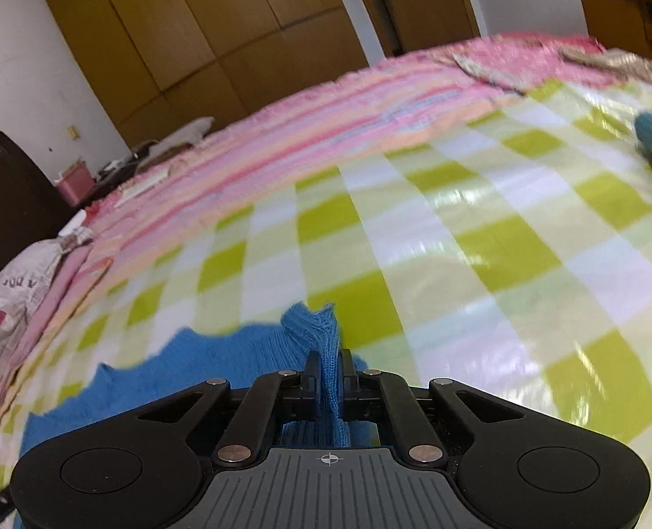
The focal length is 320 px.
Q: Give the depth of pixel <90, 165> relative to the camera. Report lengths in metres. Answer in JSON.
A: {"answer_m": 1.47}
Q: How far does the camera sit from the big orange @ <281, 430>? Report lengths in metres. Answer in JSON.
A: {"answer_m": null}
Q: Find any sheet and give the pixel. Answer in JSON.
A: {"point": [483, 238]}
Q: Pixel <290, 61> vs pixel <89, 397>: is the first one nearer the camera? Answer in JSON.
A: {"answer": false}
